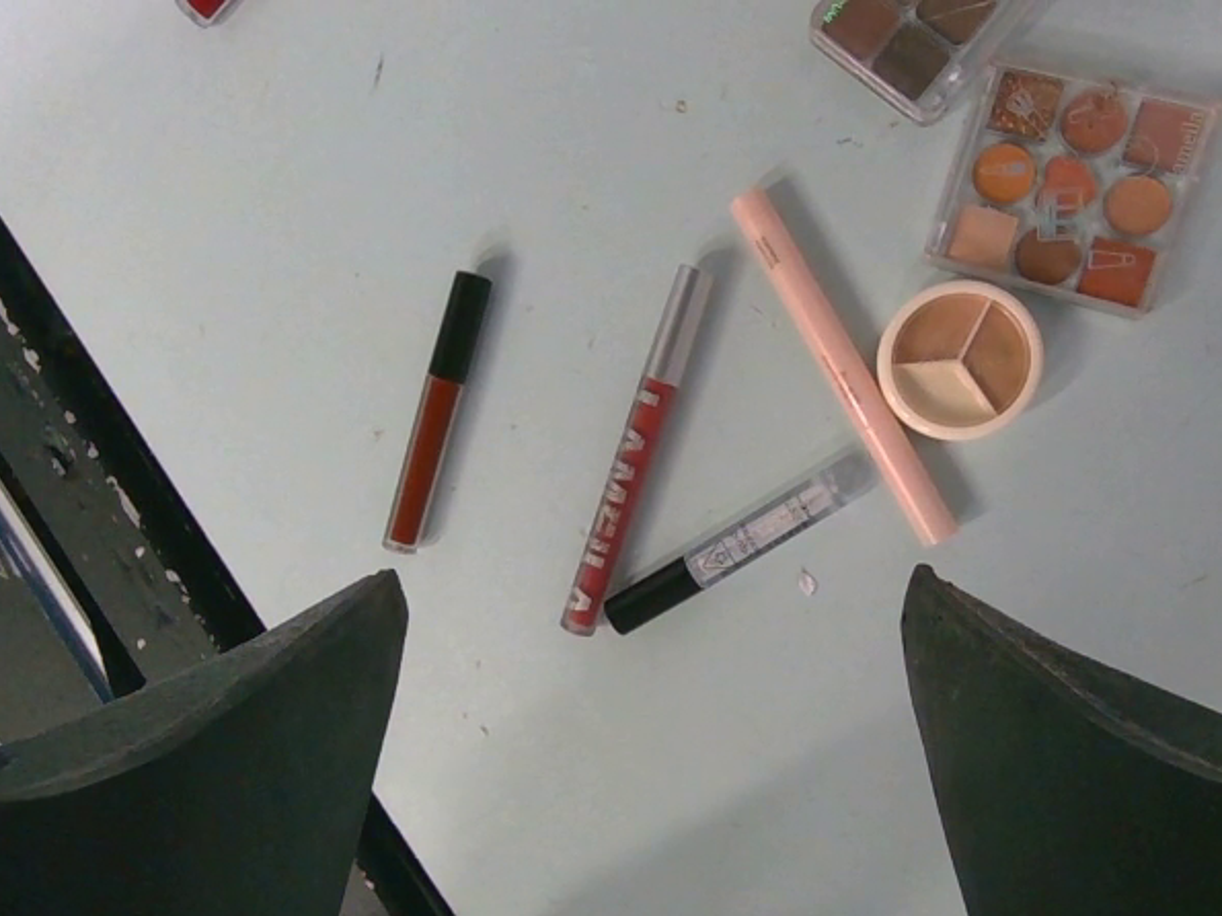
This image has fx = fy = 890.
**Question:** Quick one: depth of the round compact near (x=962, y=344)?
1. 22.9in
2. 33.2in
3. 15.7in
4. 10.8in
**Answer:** 4.

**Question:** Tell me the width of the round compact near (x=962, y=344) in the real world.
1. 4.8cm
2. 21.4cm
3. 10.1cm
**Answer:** 1.

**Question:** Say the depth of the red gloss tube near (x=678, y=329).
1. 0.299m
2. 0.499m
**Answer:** 1.

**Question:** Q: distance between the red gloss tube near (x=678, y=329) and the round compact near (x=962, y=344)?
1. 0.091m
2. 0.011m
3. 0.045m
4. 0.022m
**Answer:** 1.

